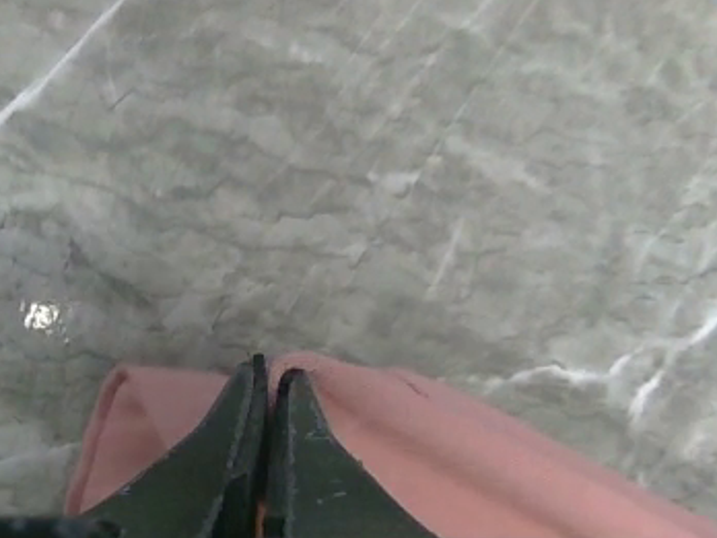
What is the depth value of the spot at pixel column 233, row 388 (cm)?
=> 12.8 cm
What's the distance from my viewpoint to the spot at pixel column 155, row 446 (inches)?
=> 8.4 in
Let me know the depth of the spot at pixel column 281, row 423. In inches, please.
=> 4.5 in
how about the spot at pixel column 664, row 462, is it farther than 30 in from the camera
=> Nope
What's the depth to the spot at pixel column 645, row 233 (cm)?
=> 29.6 cm
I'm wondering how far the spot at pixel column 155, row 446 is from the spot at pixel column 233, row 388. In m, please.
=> 0.097 m
